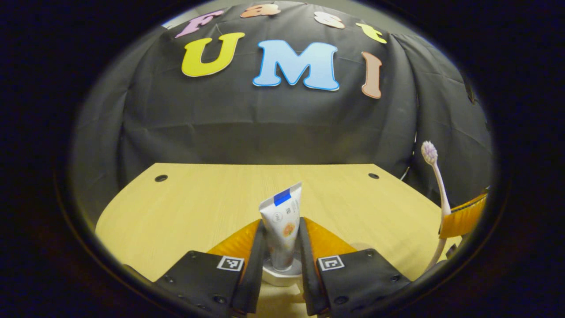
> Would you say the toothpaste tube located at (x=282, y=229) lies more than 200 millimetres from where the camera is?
no
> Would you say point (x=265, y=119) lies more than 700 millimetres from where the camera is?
no
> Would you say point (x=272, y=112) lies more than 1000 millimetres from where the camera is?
no
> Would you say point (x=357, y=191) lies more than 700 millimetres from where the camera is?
no
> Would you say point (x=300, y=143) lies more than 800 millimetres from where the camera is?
no
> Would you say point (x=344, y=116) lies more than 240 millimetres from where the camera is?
yes
